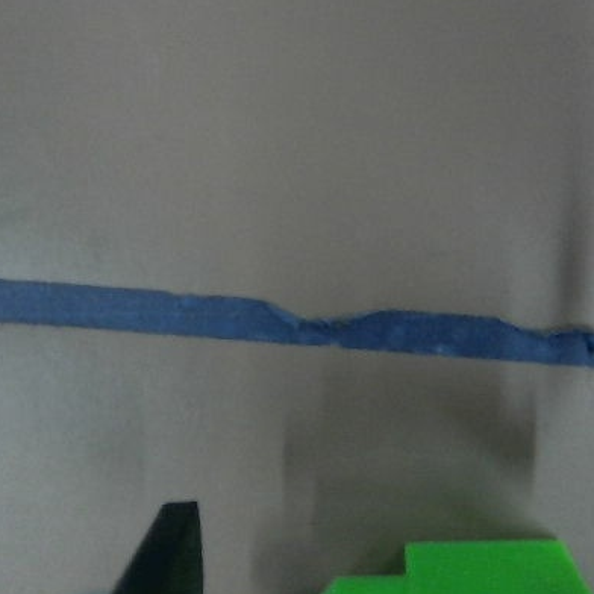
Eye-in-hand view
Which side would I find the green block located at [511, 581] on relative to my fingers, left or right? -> right
